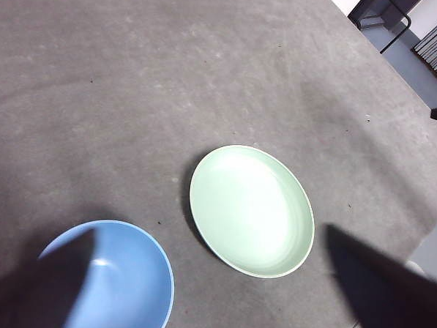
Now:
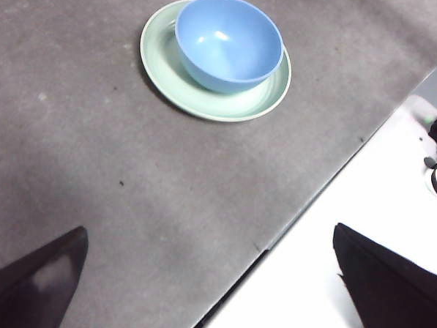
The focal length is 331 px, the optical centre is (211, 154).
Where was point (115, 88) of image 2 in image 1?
[158, 223]
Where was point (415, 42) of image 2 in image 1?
[414, 206]
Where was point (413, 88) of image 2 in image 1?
[411, 254]
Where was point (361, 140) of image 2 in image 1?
hidden
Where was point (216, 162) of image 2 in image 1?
[240, 316]
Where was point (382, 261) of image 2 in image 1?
on the gripper
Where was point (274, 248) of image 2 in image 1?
out of view
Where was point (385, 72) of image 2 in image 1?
[389, 234]
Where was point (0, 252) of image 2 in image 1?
out of view
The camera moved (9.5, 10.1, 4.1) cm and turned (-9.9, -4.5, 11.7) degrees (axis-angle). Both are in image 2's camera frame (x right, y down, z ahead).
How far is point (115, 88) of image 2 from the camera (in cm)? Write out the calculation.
In image 1: (158, 223)
Lens distortion: small
With the camera's turn undone = (158, 223) rotated by (9.9, 4.5, -11.7) degrees = (194, 171)
Disparity in y = 171 - 88 = 83 px
Pixels from centre = 171 - 154 = 17 px
Depth = (focal length * move down - pixels from centre * move ahead) / disparity = (331 * 10.1 - 17 * 4.1) / 83 = (3343.1 - 69.7) / 83 = 3273.4 / 83 = 39.4 cm
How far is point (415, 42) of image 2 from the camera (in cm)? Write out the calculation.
In image 1: (414, 206)
Lens distortion: small
With the camera's turn undone = (414, 206) rotated by (9.9, 4.5, -11.7) degrees = (452, 103)
Disparity in y = 103 - 42 = 61 px
Pixels from centre = 103 - 154 = -51 px
Depth = (focal length * move down - pixels from centre * move ahead) / disparity = (331 * 10.1 - (-51) * 4.1) / 61 = (3343.1 - (-209.1)) / 61 = 3552.2 / 61 = 58.2 cm
